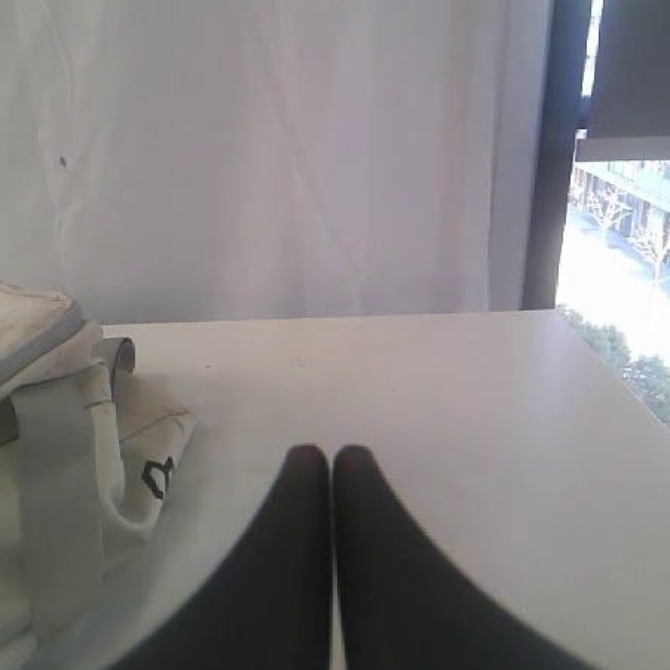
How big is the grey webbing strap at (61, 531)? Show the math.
True span ≈ 12.8 cm
Edge pixels: (50, 382), (68, 623)
Apparent span = sqrt((68 - 50)^2 + (623 - 382)^2) = 242 px
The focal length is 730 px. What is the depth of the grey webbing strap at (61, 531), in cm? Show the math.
Distance = focal length * true span / apparent span = 730 * 12.8 / 242 = 38.6 cm
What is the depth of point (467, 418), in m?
0.578
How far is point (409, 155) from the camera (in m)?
0.775
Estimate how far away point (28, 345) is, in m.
0.403
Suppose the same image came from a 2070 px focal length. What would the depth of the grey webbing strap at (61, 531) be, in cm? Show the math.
Distance = focal length * true span / apparent span = 2070 * 12.8 / 242 = 109.5 cm
